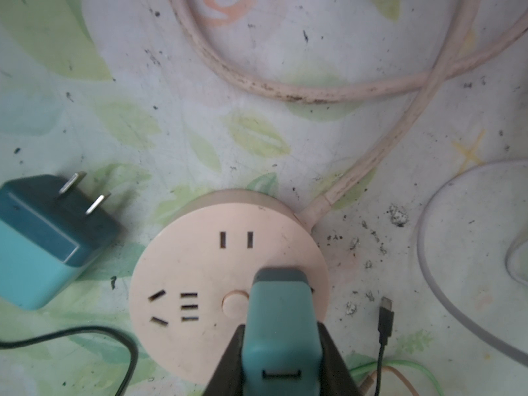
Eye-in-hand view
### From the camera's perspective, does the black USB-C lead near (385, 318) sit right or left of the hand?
right

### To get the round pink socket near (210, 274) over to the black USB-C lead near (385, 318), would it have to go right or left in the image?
right

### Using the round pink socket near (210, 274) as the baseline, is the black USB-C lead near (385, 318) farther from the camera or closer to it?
farther

